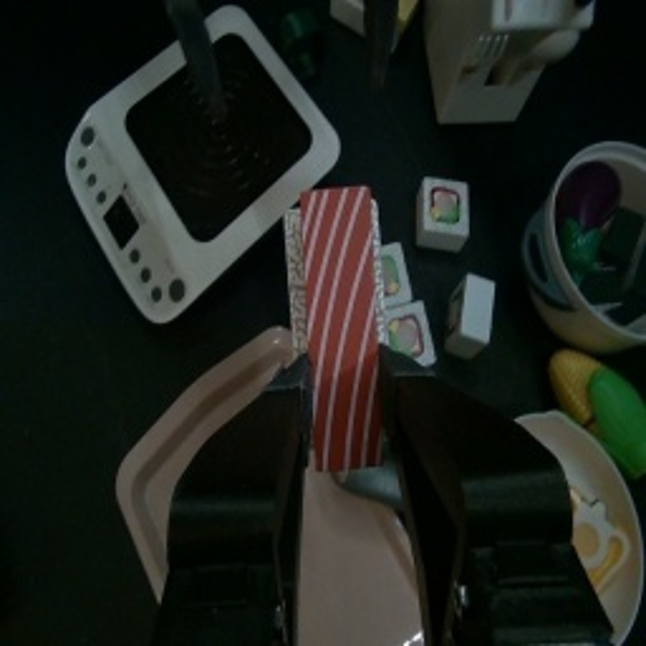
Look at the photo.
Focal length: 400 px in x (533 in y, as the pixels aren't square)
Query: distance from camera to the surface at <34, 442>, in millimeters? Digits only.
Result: 292
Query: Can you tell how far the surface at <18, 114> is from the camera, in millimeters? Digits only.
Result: 370
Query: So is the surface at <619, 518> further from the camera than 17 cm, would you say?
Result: yes
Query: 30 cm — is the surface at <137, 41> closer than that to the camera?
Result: no
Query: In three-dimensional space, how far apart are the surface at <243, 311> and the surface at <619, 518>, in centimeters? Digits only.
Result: 29.4
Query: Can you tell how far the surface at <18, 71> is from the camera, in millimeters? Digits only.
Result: 383
